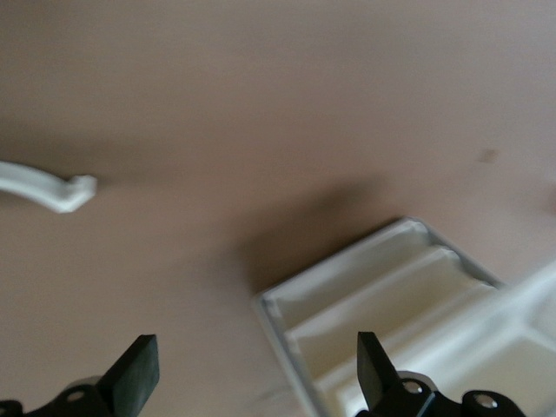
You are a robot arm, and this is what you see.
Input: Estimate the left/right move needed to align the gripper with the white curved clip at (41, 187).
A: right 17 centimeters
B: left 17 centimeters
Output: B
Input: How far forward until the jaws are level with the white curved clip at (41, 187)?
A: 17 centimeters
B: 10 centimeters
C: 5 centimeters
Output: B
